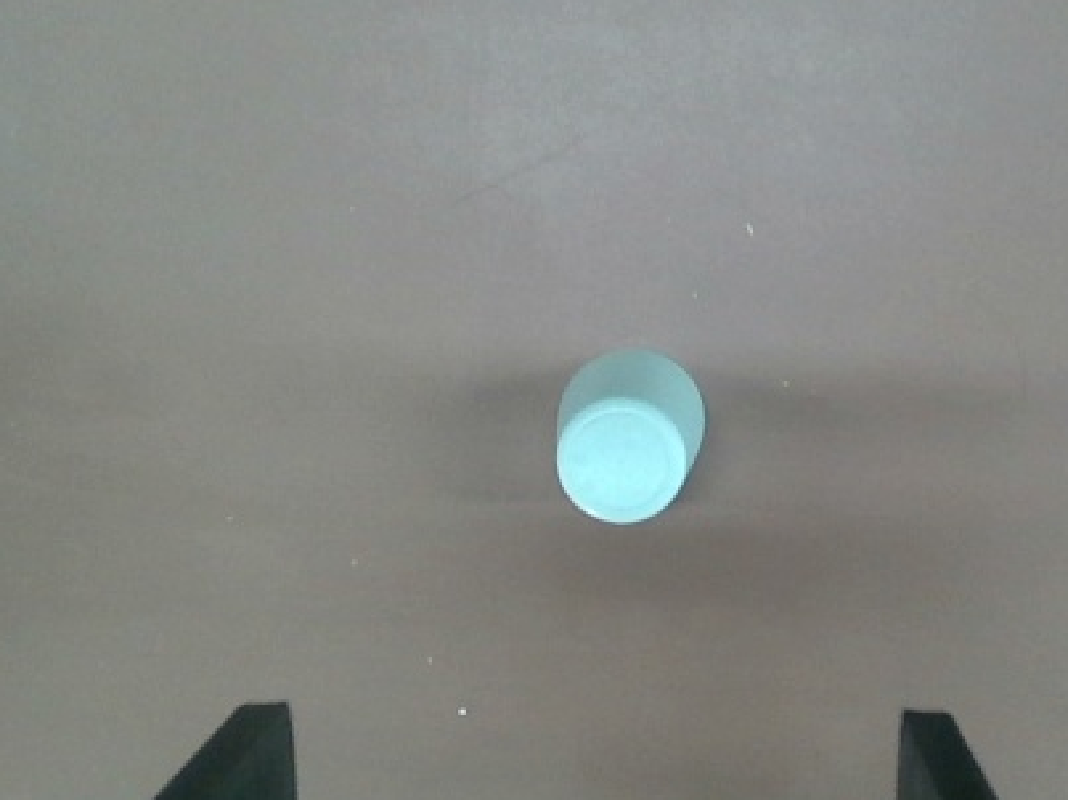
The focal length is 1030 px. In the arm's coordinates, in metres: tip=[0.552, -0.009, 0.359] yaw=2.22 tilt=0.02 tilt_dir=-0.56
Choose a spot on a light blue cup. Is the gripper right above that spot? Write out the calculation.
Light blue cup: pixel (629, 422)
Where the gripper would land: (655, 421)
Error right in the image ≈ -0.011 m
Error up in the image ≈ -0.001 m
Image right, in the arm's axes = (cos(yaw), sin(yaw)) = (cos(2.22), sin(2.22)) = (-0.605, 0.797)
Image up, in the arm's axes = (-sin(yaw), cos(yaw)) = (-0.797, -0.605)
Move = error right * image right + error up * image up = -0.011 * (-0.605, 0.797) + (-0.001) * (-0.797, -0.605) = (0.007, -0.008) m
Goal = tip + move = (0.552, -0.009) + (0.007, -0.008) = (0.559, -0.017) m
Length of the move = sqrt(0.007^2 + (-0.008)^2) = 0.011 m
Lined up (within 0.02 m)? 0.011 < 0.02, so yes
